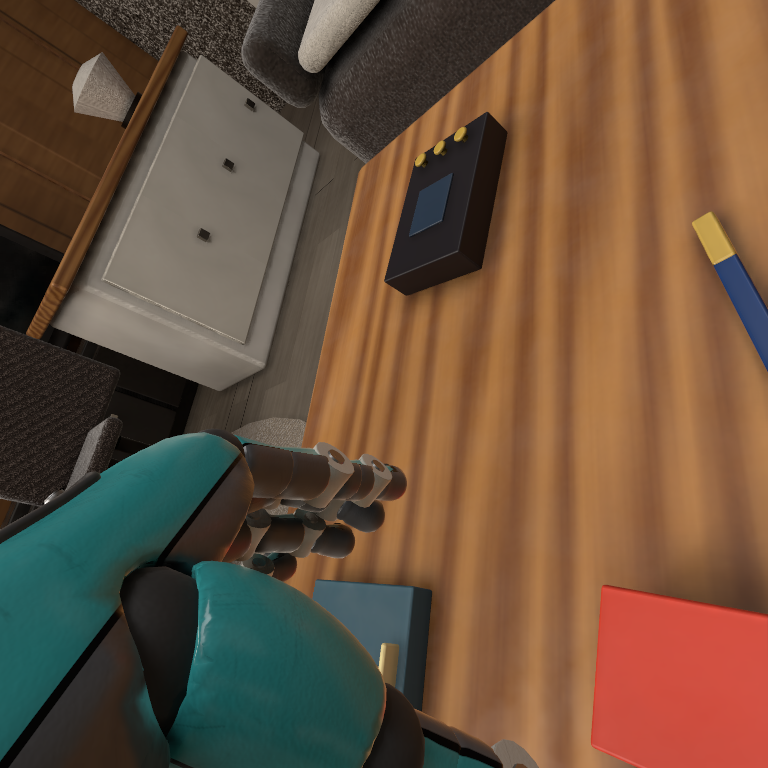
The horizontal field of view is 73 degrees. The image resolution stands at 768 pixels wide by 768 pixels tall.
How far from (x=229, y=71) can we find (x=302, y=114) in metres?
0.74

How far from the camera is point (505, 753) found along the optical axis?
0.233 feet

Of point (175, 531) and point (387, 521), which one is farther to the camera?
point (387, 521)

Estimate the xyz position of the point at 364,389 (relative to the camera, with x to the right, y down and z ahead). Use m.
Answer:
(-0.022, 0.006, 0.569)

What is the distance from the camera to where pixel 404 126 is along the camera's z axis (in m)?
1.51

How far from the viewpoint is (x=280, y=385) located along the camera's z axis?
6.211ft

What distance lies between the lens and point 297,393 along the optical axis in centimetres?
176.2

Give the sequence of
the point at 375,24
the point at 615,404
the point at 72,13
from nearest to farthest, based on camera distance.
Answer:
1. the point at 615,404
2. the point at 375,24
3. the point at 72,13

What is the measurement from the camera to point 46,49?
2.93 m

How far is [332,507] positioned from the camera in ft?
0.44

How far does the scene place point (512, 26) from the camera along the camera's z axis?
122.5cm

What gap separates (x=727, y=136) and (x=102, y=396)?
1.77 meters

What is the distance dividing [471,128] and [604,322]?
287mm

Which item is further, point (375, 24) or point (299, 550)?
point (375, 24)

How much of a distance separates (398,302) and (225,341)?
1500 millimetres

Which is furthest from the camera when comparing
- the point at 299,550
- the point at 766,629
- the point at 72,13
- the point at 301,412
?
the point at 72,13

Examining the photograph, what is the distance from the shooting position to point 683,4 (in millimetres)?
420

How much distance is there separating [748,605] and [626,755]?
0.09m

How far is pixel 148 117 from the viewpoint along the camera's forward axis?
1.92m

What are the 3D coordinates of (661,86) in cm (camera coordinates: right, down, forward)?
(21.9, -23.5, 40.5)

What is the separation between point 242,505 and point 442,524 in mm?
355

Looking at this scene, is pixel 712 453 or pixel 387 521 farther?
pixel 387 521

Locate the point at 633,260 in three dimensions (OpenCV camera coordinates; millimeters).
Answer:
(177, -88, 365)
